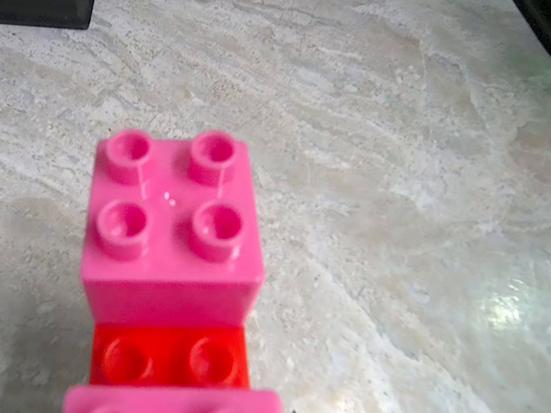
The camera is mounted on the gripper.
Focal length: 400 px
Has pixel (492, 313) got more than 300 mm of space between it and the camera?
Nope.
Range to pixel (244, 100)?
~214 mm.
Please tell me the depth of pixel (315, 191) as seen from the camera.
~191 mm.
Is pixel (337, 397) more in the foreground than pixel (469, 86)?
Yep.
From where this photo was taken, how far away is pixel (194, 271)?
~65 mm.
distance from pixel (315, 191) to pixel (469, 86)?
~129 mm.
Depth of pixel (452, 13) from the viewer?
~315 mm.
